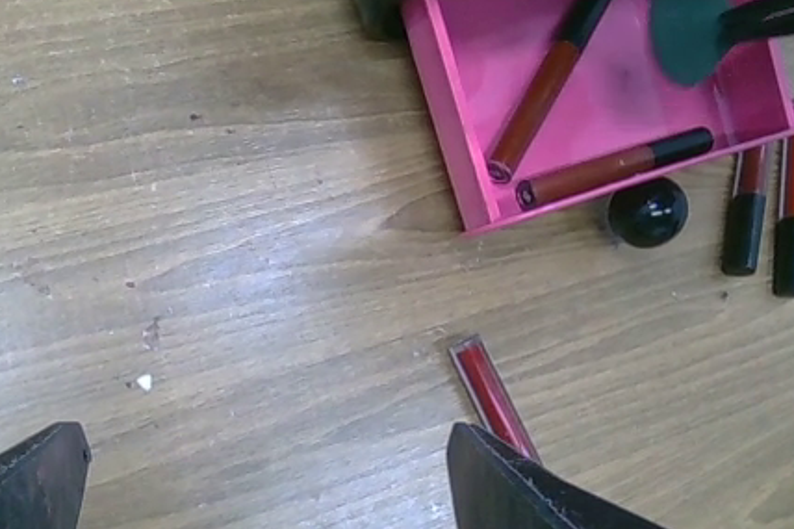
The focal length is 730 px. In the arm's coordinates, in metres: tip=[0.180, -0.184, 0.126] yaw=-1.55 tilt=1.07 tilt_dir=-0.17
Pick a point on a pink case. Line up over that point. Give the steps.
Pink case: at (483, 19)
Where the gripper would land: (175, 455)
Offset right in the picture ≈ 0.121 m
Offset up in the picture ≈ 0.181 m
Picture right, in the arm's axes = (cos(yaw), sin(yaw)) = (cos(-1.55), sin(-1.55)) = (0.021, -1.000)
Picture up, in the arm's axes = (-sin(yaw), cos(yaw)) = (1.000, 0.021)
Move = offset right · picture right + offset up · picture up = 0.121 · (0.021, -1.000) + 0.181 · (1.000, 0.021) = (0.184, -0.117) m
New position = tip + move = (0.180, -0.184) + (0.184, -0.117) = (0.364, -0.301) m
Length of the move = √(0.184² + (-0.117)²) = 0.218 m
Lined up to begin with (within 0.02 m)? 0.218 ≥ 0.02, so no
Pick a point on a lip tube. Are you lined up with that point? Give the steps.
Lip tube: at (574, 180)
Where the gripper would land: (175, 455)
Offset right in the picture ≈ 0.157 m
Offset up in the picture ≈ 0.112 m
Picture right, in the arm's axes = (cos(yaw), sin(yaw)) = (cos(-1.55), sin(-1.55)) = (0.021, -1.000)
Picture up, in the arm's axes = (-sin(yaw), cos(yaw)) = (1.000, 0.021)
Move = offset right · picture right + offset up · picture up = 0.157 · (0.021, -1.000) + 0.112 · (1.000, 0.021) = (0.115, -0.155) m
New position = tip + move = (0.180, -0.184) + (0.115, -0.155) = (0.295, -0.339) m
Length of the move = √(0.115² + (-0.155)²) = 0.193 m
Lined up (within 0.02 m)? 0.193 ≥ 0.02, so no
